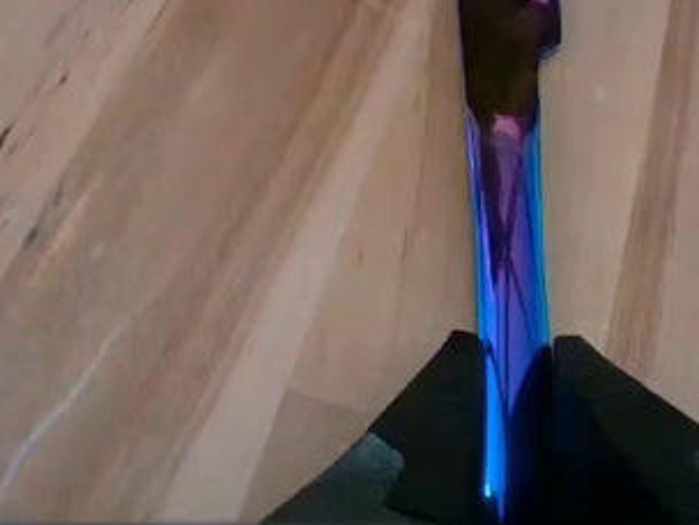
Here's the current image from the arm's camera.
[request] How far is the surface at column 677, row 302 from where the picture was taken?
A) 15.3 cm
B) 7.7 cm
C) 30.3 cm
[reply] B) 7.7 cm
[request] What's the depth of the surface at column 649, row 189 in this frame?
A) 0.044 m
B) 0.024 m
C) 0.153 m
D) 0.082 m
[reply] D) 0.082 m
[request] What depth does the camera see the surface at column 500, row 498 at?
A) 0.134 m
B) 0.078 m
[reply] B) 0.078 m
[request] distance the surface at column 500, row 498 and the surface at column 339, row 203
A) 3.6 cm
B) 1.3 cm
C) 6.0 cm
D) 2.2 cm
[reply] A) 3.6 cm
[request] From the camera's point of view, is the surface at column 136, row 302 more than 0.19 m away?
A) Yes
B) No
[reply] B) No
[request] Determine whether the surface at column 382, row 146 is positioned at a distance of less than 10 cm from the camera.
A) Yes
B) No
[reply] A) Yes
